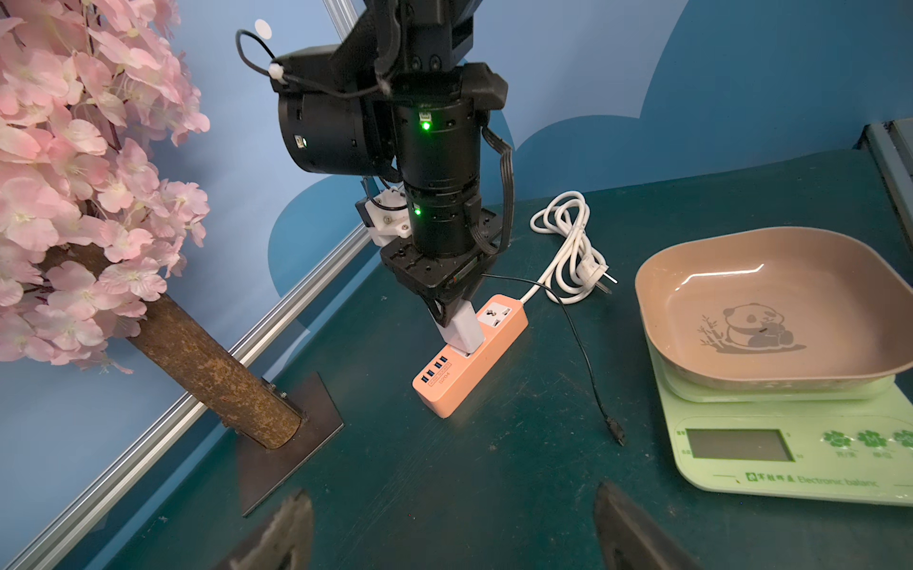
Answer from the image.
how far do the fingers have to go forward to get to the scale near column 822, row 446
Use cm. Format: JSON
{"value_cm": 8.0}
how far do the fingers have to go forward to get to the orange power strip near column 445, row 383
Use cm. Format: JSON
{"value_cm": 20.5}
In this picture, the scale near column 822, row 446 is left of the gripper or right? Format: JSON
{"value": "right"}
